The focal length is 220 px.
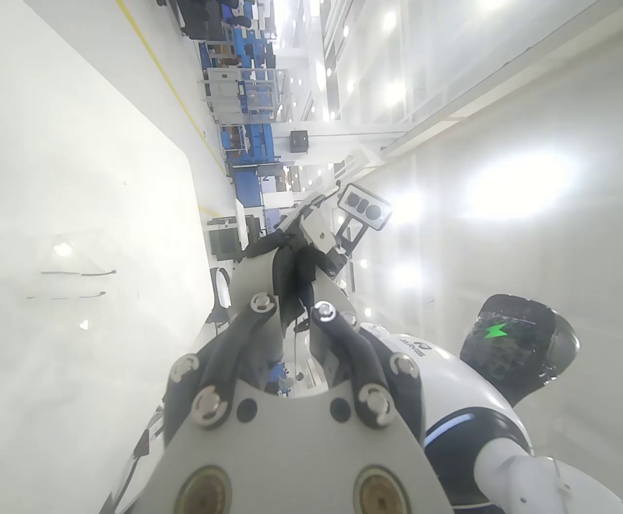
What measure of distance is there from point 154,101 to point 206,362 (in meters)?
2.813

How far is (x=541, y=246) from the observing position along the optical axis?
7.394ft

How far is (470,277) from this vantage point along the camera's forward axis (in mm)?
3127

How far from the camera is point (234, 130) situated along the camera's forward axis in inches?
210.68

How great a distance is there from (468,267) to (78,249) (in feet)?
12.887

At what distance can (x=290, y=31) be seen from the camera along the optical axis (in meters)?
5.604

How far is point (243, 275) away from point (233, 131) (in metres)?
6.266

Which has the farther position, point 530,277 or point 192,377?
point 530,277

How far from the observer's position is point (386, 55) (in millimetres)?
4171

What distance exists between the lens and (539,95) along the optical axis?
214.5 cm

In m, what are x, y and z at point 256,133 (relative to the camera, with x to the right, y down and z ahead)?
(-1.044, -2.956, 5.277)

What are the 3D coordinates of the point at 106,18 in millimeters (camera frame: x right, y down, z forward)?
(-1290, -1585, 1452)

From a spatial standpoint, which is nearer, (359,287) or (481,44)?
(481,44)

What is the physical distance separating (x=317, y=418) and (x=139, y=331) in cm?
40.1

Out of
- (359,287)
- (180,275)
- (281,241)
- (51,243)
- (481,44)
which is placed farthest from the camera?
(359,287)

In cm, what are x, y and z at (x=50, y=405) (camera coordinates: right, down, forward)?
(-24.5, 14.8, 21.3)

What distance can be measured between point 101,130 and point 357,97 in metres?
6.321

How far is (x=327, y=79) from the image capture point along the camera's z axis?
5.686 metres

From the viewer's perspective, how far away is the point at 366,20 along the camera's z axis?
14.468 ft

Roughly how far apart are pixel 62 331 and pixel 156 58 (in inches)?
122.12

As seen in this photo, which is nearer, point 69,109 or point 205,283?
point 69,109

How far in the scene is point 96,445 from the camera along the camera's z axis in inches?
9.85

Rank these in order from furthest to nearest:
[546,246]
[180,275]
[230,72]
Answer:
1. [230,72]
2. [546,246]
3. [180,275]
